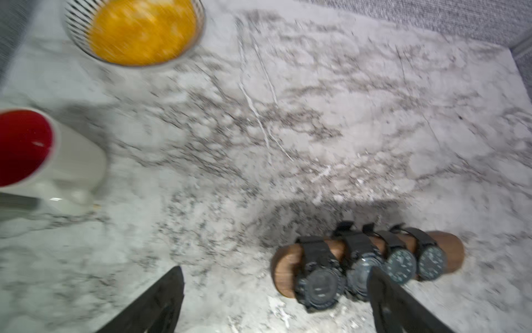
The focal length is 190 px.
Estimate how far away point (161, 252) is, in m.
0.249
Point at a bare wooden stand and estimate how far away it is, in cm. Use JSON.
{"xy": [287, 257], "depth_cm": 19.3}
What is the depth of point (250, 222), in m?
0.278
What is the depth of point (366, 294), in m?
0.192
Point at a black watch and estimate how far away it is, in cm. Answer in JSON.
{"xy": [320, 280], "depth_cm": 17.8}
